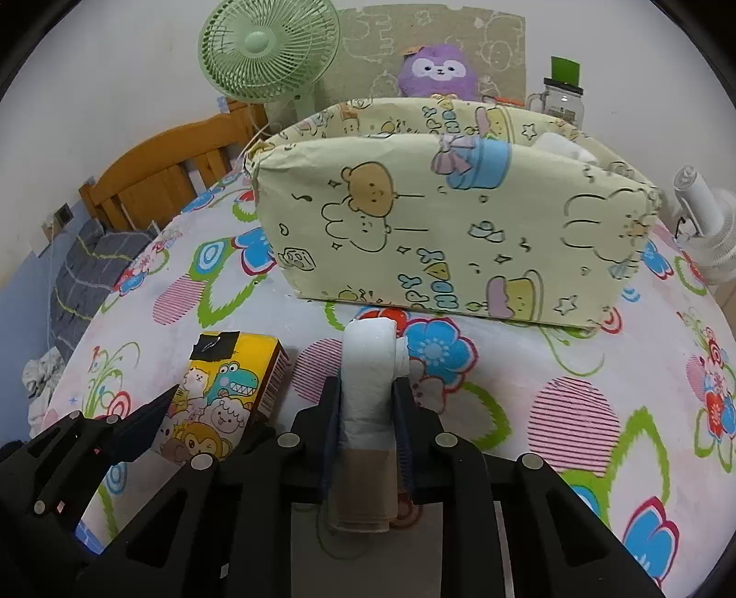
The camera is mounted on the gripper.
Seen from the camera, point (278, 433) lies at a depth of 0.12 metres.
In terms of distance to the camera, between point (442, 177) and point (430, 368) the larger belongs to point (430, 368).
The actual distance between point (575, 137) and point (430, 368) is close to 0.19 metres.
The camera is separated from point (439, 271) by 0.13 metres.
Seen from the camera, point (389, 528) lies at a depth of 0.09 metres.
The segment joining point (389, 528) and point (503, 187) has a length of 0.14 metres.
